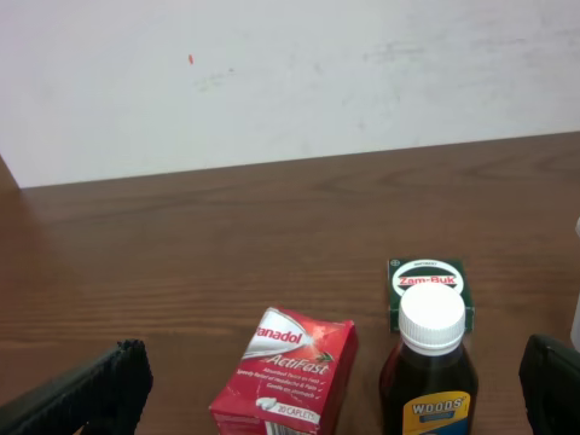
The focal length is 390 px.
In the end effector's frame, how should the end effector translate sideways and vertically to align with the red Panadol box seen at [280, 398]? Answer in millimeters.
In the gripper's own frame, pointing the fingers straight at the red Panadol box seen at [280, 398] calls for a shift of 26 millimeters left and 128 millimeters down.
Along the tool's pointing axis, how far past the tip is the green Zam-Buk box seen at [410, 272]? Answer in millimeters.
The approach-axis offset between the TCP and the green Zam-Buk box seen at [410, 272] is 204 millimeters.
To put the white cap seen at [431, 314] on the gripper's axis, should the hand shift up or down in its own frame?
In the gripper frame, the vertical direction toward the white cap seen at [431, 314] is down.
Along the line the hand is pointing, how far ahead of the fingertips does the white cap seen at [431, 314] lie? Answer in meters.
The white cap seen at [431, 314] lies ahead of the gripper tips, along the gripper axis, by 0.070 meters.
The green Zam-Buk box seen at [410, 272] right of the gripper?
yes
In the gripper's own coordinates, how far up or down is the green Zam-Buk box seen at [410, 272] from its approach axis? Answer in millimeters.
The TCP, moving up or down in the gripper's own frame to center on the green Zam-Buk box seen at [410, 272], needs to go 112 millimeters down.
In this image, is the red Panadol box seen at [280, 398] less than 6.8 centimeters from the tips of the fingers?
no
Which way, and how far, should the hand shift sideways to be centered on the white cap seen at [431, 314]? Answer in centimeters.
Taken left-right from the claw, the white cap seen at [431, 314] is located 4.9 centimeters right.
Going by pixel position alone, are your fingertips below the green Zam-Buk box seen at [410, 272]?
Yes.
